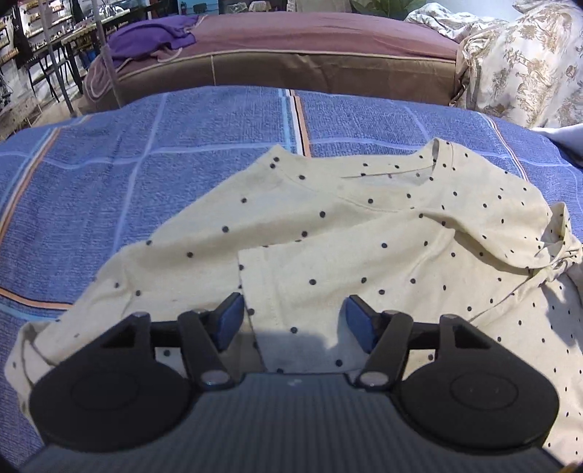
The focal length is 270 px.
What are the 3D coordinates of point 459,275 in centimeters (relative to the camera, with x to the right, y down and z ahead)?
(12.7, 3.2, 17.9)

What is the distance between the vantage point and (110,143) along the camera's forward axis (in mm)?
234

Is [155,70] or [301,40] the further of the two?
[301,40]

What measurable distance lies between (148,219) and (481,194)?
30.5cm

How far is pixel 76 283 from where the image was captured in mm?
159

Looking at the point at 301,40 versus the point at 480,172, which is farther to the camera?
the point at 301,40

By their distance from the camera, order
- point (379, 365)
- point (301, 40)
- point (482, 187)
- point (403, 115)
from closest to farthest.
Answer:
1. point (379, 365)
2. point (482, 187)
3. point (403, 115)
4. point (301, 40)

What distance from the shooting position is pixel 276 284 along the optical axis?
15.8 centimetres

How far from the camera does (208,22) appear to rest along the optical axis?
0.717 m

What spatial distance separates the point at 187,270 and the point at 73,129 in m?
0.265

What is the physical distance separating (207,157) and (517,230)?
31.4cm

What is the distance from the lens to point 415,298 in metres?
0.164

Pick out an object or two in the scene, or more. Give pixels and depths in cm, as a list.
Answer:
- cream polka-dot shirt (364, 247): 17.9 cm
- blue plaid bedspread (109, 175): 21.6 cm

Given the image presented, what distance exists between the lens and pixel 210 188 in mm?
213

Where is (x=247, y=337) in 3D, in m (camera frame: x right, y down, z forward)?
(-0.026, 0.058, 0.142)

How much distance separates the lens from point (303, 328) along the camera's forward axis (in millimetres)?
146

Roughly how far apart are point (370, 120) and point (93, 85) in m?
0.723

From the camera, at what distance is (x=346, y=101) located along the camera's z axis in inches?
12.12
